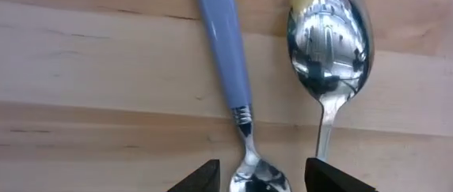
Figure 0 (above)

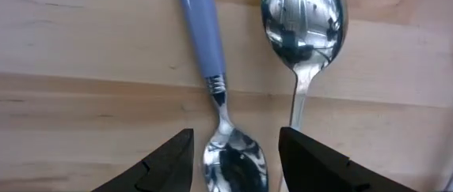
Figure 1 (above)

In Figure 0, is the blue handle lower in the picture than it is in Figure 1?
yes
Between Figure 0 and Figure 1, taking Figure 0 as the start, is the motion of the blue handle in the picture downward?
no
